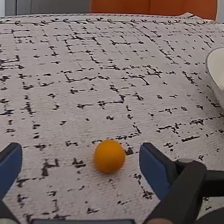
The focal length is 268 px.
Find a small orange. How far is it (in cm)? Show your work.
Location: (110, 155)
Endpoints: (106, 174), (113, 139)
Apparent size = sqrt((113 - 106)^2 + (174 - 139)^2) = 36 px
Physical size ≈ 2.6 cm
Distance from the camera = focal length * physical size / apparent size = 268 * 2.6 / 36 = 19.4 cm
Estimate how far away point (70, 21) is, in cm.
41.9
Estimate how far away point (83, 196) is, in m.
0.172
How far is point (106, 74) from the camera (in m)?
0.294
